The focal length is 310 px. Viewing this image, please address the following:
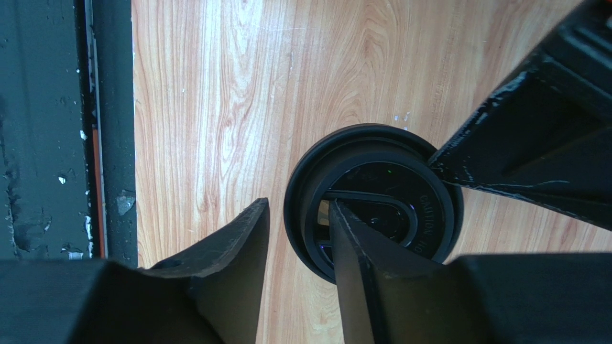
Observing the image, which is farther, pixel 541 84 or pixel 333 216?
pixel 333 216

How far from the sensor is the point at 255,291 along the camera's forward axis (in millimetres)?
109

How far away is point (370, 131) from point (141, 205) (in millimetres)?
207

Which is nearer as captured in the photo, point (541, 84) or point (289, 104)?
point (541, 84)

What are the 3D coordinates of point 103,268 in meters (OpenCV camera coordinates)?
(-0.022, 0.011, 0.034)

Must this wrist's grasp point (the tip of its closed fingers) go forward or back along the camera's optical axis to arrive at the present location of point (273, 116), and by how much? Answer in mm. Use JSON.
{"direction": "forward", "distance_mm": 89}

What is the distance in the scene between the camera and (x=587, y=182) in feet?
0.311

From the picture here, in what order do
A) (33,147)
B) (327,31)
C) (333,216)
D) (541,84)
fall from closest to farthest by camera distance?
(541,84) < (333,216) < (327,31) < (33,147)

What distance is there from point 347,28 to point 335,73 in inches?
1.25

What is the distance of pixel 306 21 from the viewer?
22.0 centimetres

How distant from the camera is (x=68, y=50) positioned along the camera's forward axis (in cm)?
22.6

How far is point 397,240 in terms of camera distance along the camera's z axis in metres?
0.148

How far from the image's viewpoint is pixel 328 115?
0.779 ft

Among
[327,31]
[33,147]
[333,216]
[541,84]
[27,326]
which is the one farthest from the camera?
[33,147]

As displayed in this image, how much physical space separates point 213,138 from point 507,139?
19.7 centimetres

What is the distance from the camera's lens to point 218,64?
229 mm

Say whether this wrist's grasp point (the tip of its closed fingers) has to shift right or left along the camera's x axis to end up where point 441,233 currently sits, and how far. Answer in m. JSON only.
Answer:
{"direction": "right", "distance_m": 0.067}

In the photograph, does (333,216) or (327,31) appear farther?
(327,31)

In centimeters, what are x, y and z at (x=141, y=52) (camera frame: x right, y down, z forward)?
(-11.9, -8.8, 22.7)

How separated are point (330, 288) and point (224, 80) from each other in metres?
0.198

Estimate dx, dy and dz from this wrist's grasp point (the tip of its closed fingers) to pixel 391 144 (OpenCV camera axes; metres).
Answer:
(0.042, -0.029, -0.006)

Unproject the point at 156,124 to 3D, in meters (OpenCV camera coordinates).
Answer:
(-0.114, -0.036, 0.241)

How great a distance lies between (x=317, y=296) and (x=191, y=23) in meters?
0.246

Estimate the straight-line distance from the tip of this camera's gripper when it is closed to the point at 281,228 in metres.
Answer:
0.118

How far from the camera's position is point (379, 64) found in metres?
0.227

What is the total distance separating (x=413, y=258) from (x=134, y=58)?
0.240 metres

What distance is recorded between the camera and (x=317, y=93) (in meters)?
0.233
